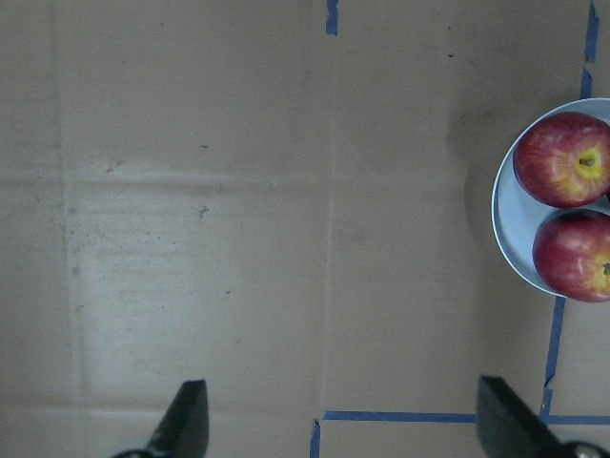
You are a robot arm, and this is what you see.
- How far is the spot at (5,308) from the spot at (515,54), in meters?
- 0.539m.
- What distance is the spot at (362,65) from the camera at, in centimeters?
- 39.8cm.
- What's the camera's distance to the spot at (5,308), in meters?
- 0.433m.
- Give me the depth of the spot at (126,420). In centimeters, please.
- 45.2cm.
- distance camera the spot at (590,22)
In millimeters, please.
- 392mm.
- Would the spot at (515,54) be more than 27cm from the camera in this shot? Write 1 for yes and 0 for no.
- 1
